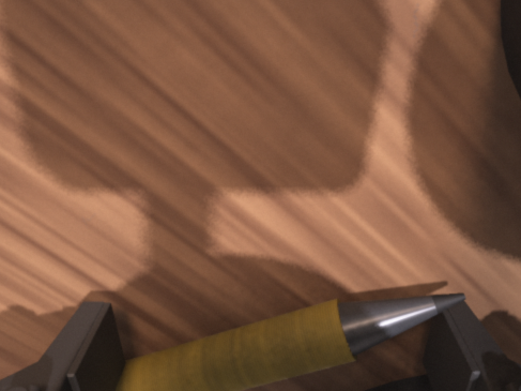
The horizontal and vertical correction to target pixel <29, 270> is 2.4 inches to the left and 0.6 inches up.
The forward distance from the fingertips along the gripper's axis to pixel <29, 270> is 0.3 inches.
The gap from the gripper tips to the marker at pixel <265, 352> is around 0.3 inches.
